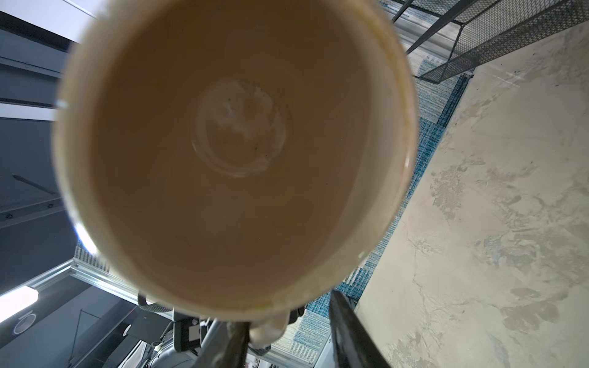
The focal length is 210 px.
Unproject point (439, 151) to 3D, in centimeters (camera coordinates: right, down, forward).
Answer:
(36.4, -6.9, 50.7)

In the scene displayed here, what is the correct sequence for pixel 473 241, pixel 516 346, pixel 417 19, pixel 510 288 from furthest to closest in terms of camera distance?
pixel 417 19 → pixel 473 241 → pixel 510 288 → pixel 516 346

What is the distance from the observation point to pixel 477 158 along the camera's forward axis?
39.1 cm

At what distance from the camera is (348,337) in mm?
66

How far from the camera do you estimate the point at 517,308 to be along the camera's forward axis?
9.91 inches

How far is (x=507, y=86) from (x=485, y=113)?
51mm

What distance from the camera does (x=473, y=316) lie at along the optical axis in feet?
0.973

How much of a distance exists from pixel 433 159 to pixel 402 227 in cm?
18.0

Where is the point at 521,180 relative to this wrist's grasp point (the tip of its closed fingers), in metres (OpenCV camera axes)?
(0.338, -0.052, 0.207)

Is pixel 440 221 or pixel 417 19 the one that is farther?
pixel 417 19

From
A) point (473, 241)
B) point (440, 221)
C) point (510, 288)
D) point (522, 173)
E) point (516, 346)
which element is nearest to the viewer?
point (516, 346)

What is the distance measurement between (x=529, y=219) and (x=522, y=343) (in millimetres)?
141

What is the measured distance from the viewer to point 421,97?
577mm

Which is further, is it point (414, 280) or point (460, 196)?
point (414, 280)

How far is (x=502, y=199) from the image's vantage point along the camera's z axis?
317 mm

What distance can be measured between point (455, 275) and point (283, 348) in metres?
0.651

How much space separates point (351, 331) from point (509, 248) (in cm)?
35.8

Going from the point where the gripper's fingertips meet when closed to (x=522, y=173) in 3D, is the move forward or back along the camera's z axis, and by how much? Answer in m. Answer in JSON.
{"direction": "forward", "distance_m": 0.210}

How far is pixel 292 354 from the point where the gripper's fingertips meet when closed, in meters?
0.838

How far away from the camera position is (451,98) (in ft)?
1.880

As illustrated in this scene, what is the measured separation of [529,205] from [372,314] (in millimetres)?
391

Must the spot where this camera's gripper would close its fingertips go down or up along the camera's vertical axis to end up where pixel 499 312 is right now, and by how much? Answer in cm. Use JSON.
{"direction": "down", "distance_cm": 10.9}

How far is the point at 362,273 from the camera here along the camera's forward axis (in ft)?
2.202

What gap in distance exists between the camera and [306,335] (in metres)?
0.731

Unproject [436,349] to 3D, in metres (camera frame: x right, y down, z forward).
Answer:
(0.233, 0.252, 0.330)

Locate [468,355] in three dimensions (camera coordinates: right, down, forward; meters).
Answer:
(0.244, 0.224, 0.284)

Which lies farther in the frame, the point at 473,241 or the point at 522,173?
the point at 473,241
